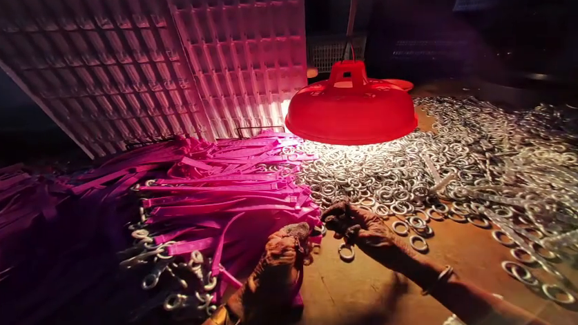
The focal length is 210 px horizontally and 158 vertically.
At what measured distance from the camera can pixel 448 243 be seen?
16.72 inches

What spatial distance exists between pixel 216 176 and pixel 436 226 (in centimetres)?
46.0

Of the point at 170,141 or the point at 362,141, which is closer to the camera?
the point at 362,141

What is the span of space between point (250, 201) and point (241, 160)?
0.646ft

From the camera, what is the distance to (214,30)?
16.35 inches

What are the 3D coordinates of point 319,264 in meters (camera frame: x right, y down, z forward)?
(0.051, 0.225, 0.416)

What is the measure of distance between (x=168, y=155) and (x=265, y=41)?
48.9cm

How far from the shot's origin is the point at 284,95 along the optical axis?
0.56 m

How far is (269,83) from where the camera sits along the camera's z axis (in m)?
0.53

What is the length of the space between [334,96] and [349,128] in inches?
3.32

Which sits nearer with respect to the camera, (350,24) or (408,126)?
(350,24)

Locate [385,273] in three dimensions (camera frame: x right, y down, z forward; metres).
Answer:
(0.154, 0.230, 0.395)

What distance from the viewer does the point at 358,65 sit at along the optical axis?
363 mm

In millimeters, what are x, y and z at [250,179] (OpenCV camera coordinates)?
(-86, 49, 494)

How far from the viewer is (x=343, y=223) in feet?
1.11

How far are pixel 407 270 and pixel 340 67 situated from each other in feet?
1.34

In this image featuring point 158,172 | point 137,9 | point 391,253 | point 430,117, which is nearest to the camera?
point 391,253

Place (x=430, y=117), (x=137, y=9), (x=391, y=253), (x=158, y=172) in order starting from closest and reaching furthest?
(x=391, y=253) < (x=137, y=9) < (x=158, y=172) < (x=430, y=117)

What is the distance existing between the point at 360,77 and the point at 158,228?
1.674 ft

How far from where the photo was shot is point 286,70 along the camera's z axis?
508 mm

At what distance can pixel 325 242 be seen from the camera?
437mm

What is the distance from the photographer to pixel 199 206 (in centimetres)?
42.5

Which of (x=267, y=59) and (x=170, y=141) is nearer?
(x=267, y=59)
